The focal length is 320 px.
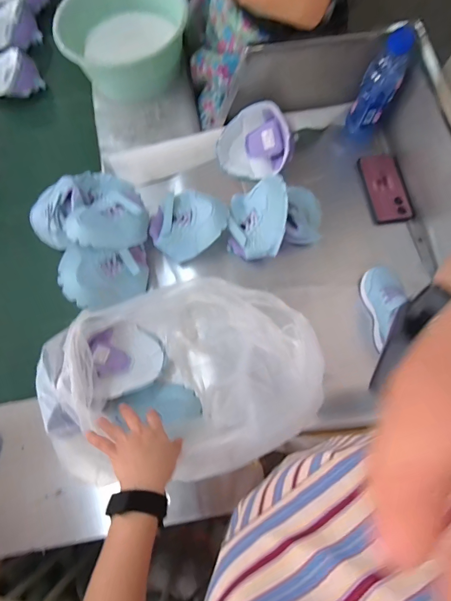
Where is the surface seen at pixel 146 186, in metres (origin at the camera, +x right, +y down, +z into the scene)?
(-0.177, -0.255, 0.726)

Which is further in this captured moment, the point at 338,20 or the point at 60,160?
the point at 60,160

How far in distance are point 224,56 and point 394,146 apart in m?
0.43

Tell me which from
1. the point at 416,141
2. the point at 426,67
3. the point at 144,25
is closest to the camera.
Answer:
the point at 426,67

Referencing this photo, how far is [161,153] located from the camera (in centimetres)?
75.9

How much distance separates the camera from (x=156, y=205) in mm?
683

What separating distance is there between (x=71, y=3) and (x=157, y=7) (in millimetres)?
195

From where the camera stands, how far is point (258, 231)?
2.038 feet

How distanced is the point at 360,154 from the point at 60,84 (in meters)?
0.81

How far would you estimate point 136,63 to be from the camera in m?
0.84

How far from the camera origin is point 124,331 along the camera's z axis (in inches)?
25.02

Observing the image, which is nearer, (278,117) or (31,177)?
(278,117)

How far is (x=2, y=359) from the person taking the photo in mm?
659

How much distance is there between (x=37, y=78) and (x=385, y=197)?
0.92 meters

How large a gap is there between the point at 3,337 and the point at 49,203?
298mm

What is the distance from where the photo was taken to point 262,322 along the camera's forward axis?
23.18 inches

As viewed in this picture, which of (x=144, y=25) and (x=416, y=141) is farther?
(x=144, y=25)

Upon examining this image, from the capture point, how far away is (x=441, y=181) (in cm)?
59.3

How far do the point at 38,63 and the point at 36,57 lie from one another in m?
0.02

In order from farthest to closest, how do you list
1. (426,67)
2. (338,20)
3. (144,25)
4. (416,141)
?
1. (144,25)
2. (338,20)
3. (416,141)
4. (426,67)

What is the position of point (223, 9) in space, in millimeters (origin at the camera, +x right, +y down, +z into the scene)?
(-3, -619, 688)

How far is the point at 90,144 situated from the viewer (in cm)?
85.8

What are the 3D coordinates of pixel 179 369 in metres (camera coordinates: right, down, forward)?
(-0.087, 0.131, 0.609)
